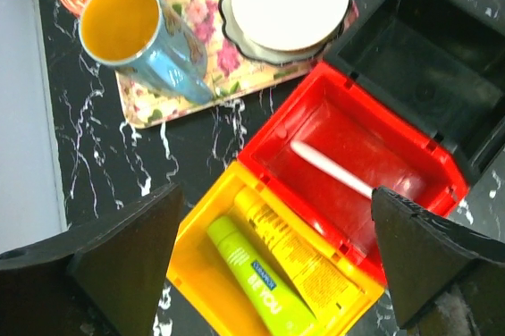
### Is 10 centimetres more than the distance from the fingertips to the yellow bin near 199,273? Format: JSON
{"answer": false}

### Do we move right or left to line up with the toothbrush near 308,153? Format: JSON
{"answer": "right"}

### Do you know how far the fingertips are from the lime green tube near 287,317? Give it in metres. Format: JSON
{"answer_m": 0.219}

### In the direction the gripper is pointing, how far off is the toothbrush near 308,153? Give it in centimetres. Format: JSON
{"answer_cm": 15.2}

